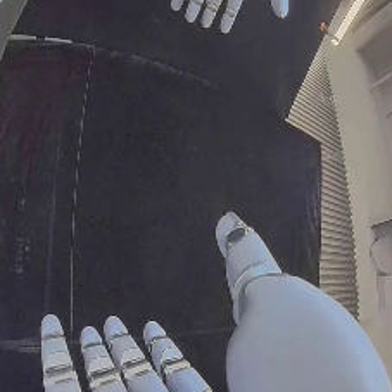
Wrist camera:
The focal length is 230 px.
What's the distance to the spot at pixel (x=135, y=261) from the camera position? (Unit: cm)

Approximately 76.6 cm

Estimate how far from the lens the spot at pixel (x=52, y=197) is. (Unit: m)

Approximately 0.701 m

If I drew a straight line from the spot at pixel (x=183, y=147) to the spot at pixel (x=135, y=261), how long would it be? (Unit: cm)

Approximately 37.6 cm

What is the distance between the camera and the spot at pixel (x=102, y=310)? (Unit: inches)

Approximately 27.6 in

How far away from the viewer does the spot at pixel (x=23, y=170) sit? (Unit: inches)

Approximately 25.7 in

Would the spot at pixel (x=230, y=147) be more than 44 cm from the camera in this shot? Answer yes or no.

Yes

